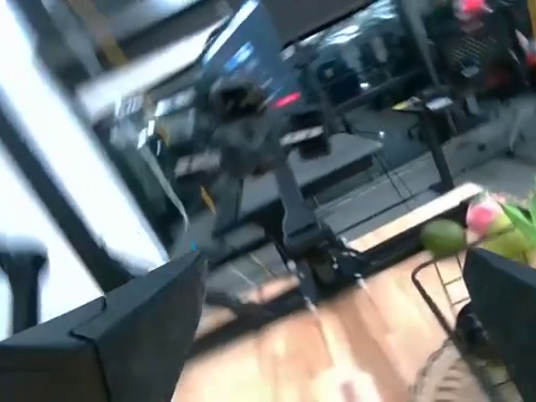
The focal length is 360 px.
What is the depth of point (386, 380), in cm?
46.9
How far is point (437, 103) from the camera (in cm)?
240.3
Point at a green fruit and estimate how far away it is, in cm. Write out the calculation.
Location: (442, 236)
Edge pixels: (423, 243), (464, 231)
Size in pixels = √((464 − 423)² + (243 − 231)²) = 43 px
Physical size ≈ 7.2 cm
Distance from the camera = focal length × physical size / size in pixels = 360 × 7.2 / 43 = 60.3 cm
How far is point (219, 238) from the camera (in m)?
1.113
